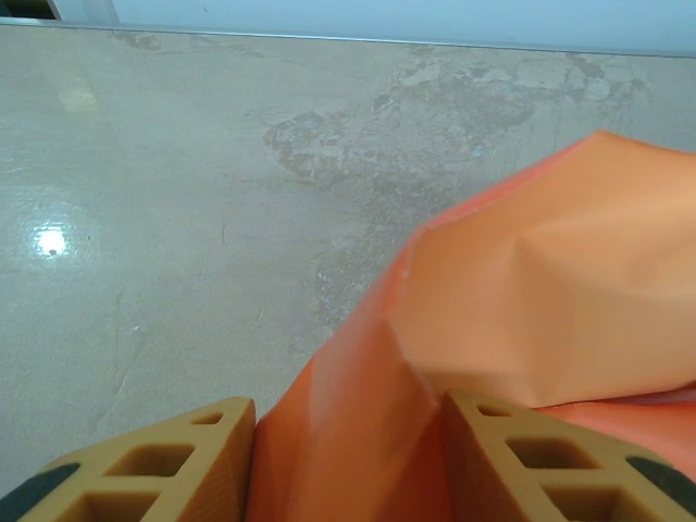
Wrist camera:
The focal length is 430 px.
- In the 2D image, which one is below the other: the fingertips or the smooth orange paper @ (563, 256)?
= the fingertips
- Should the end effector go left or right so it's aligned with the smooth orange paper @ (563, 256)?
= right
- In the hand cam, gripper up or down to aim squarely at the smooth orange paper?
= up
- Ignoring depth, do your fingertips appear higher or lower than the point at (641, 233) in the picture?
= lower
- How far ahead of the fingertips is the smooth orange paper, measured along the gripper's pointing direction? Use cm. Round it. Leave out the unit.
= 2
